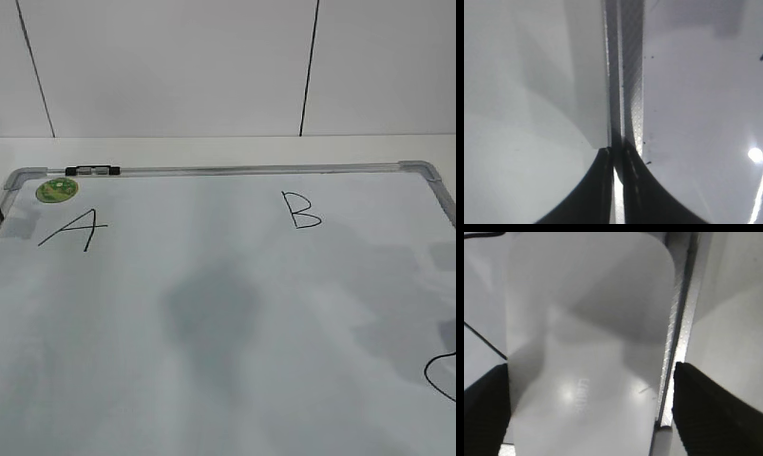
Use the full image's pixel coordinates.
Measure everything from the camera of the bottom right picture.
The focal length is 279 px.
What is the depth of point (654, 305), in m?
0.101
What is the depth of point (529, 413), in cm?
11.8
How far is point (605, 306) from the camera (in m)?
0.101
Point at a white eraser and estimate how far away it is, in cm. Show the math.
Location: (587, 310)
Edge pixels: (507, 347), (663, 347)
Apparent size = 663 - 507 = 156 px
True size ≈ 6.0 cm
Depth = focal length * true size / apparent size = 279 * 6.0 / 156 = 10.7 cm
